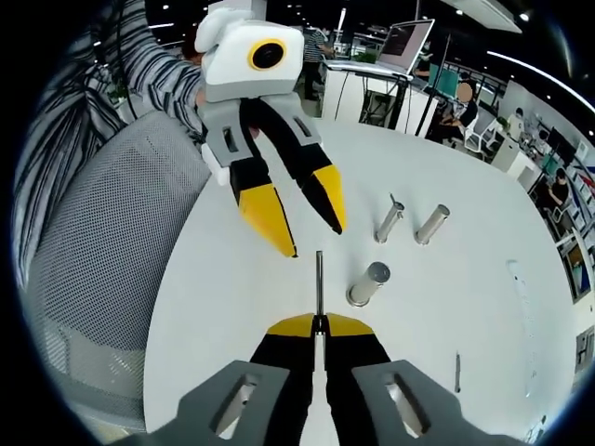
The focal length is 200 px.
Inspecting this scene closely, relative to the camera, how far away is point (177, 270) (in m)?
0.19

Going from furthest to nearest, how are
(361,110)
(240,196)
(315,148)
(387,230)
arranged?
1. (361,110)
2. (387,230)
3. (315,148)
4. (240,196)

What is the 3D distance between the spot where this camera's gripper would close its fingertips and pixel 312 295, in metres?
0.07

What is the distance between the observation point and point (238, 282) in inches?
7.73

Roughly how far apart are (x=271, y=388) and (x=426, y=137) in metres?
2.51

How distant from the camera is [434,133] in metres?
1.75

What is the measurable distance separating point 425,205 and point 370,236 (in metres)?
0.14

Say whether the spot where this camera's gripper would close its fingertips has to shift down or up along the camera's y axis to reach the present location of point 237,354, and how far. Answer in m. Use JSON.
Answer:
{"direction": "down", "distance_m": 0.059}

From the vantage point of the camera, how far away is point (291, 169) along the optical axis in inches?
5.72

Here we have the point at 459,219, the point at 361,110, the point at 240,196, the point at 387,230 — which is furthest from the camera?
the point at 361,110

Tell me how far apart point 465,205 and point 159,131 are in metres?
0.58

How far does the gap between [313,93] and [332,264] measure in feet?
12.34

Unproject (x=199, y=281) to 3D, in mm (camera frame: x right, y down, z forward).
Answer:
(-125, 60, 191)

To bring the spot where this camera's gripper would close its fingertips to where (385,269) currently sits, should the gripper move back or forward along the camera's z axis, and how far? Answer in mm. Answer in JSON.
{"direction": "forward", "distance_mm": 23}

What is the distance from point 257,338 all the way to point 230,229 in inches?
5.49

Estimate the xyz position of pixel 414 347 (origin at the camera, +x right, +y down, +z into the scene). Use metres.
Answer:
(0.112, 0.129, 0.161)

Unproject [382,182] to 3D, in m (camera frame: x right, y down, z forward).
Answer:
(0.128, -0.080, 0.324)

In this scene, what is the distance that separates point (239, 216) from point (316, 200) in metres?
0.15

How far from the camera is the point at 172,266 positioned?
19.6 cm

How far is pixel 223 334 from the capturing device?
0.525 feet

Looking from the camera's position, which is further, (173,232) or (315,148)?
(173,232)

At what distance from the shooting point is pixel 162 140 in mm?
218

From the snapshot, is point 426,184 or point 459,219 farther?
point 426,184

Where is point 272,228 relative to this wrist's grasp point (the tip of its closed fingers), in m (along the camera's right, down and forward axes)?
(-0.025, -0.062, -0.016)

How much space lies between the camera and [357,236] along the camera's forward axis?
247 millimetres

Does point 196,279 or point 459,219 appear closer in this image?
point 196,279

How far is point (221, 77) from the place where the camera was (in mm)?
95
